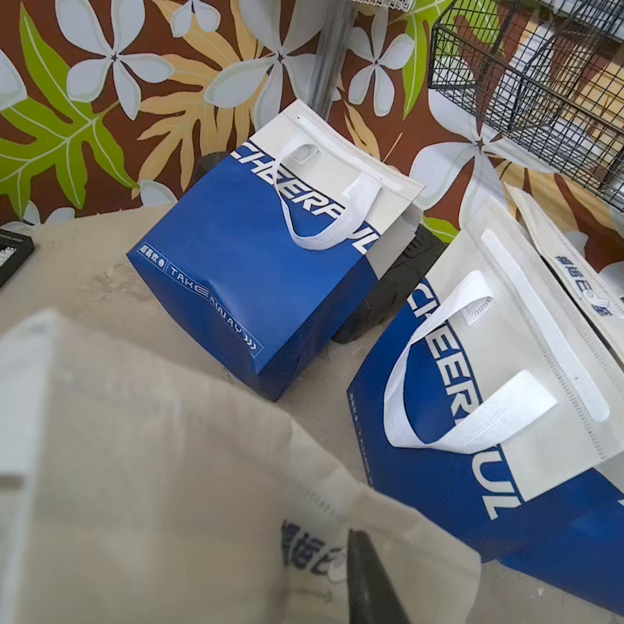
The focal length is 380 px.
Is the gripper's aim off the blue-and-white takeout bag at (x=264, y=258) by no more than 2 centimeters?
Nope.
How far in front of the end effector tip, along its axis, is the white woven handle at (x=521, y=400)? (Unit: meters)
Still 0.131 meters.
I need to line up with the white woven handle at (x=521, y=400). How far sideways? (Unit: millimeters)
Roughly 128 millimeters to the right.
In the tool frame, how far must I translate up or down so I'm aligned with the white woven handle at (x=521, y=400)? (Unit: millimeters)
Move 47 millimeters down.
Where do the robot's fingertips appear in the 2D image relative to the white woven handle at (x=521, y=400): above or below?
The robot's fingertips appear below the white woven handle at (x=521, y=400) in the 2D image.
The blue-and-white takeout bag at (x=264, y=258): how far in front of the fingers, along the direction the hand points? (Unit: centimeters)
30.9 centimeters or so.
